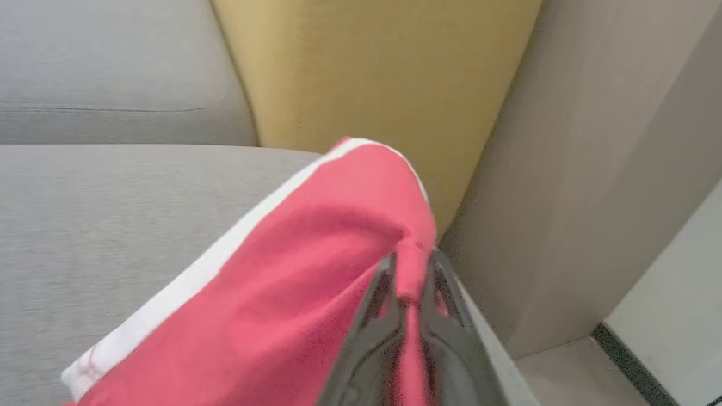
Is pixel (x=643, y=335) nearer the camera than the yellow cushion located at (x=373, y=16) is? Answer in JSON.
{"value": false}

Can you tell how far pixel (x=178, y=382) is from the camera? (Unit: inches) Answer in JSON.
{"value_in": 5.0}

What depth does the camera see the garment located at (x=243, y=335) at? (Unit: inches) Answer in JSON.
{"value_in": 4.4}

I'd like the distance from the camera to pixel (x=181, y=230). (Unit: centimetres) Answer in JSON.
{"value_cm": 28.1}

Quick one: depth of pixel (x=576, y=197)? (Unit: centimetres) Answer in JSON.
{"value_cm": 47.3}

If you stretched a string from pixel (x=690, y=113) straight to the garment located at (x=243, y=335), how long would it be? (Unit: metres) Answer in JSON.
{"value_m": 0.475}

